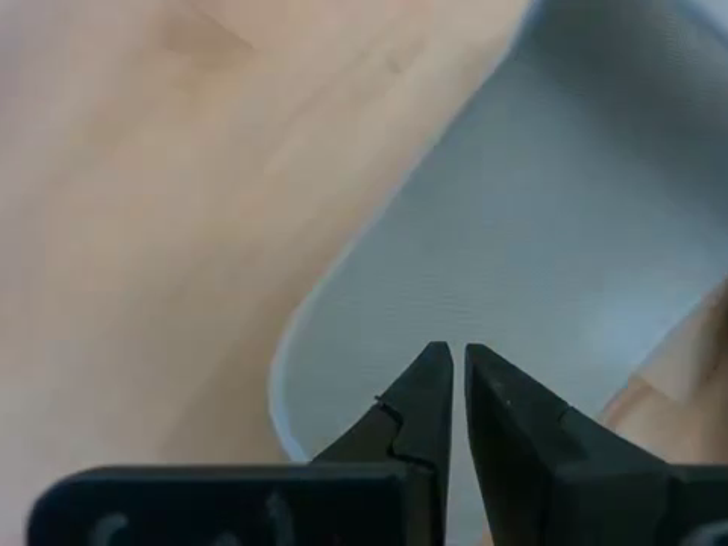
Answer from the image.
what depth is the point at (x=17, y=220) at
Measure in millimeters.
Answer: 186 mm
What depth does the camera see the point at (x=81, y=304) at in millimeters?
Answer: 188 mm
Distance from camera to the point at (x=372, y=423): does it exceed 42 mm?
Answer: yes
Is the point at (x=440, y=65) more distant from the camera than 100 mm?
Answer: yes
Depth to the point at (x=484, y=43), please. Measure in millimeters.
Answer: 209 mm
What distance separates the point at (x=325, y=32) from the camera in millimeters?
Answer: 204 mm
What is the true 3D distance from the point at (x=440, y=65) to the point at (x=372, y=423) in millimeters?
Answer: 179 mm
